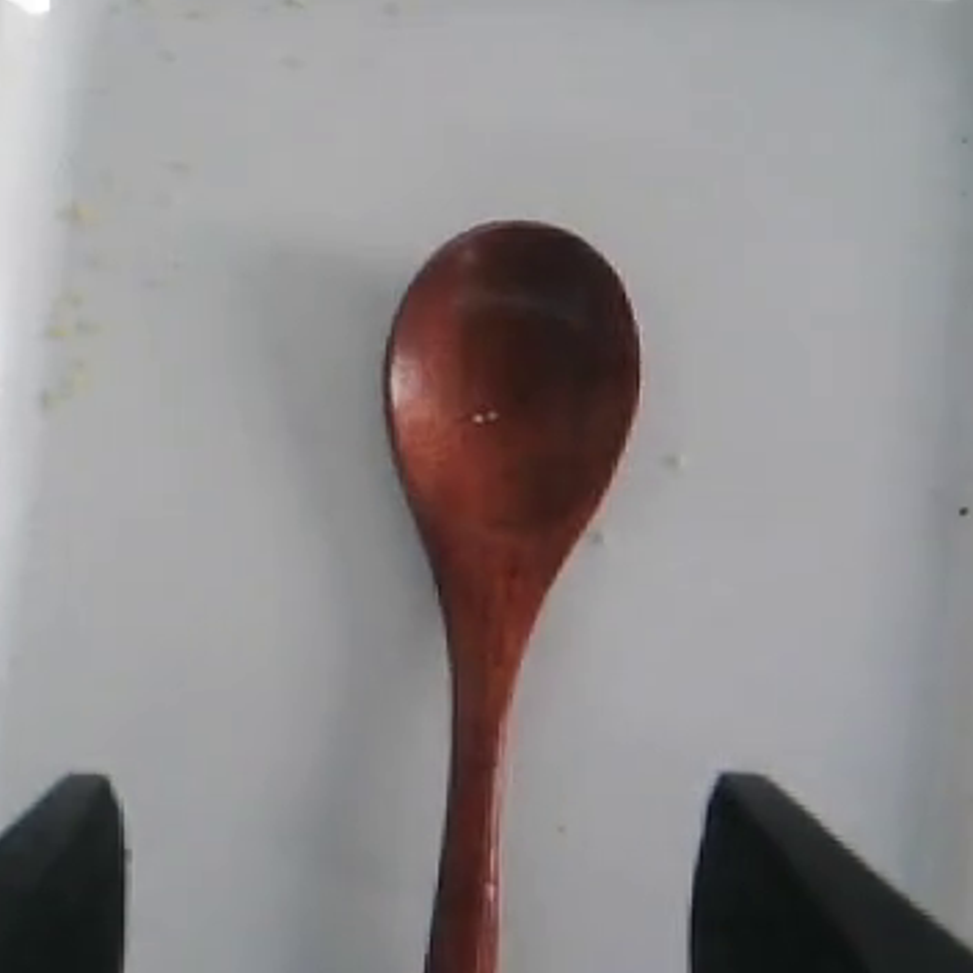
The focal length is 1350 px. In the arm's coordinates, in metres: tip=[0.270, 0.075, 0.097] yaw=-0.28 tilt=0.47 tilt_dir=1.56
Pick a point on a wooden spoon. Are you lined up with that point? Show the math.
Wooden spoon: at (508, 392)
Going straight down, the gripper lands at: (485, 784)
Error right in the picture: about 0.003 m
Error up in the picture: about 0.063 m
Picture right, in the arm's axes = (cos(yaw), sin(yaw)) = (cos(-0.28), sin(-0.28)) = (0.961, -0.276)
Picture up, in the arm's axes = (-sin(yaw), cos(yaw)) = (0.276, 0.961)
Move = error right * picture right + error up * picture up = 0.003 * (0.961, -0.276) + 0.063 * (0.276, 0.961) = (0.020, 0.060) m
Goal = tip + move = (0.270, 0.075) + (0.020, 0.060) = (0.290, 0.135) m
Distance to move = sqrt(0.020^2 + 0.060^2) = 0.063 m
Lined up (within 0.02 m)? 0.063 >= 0.02, so no
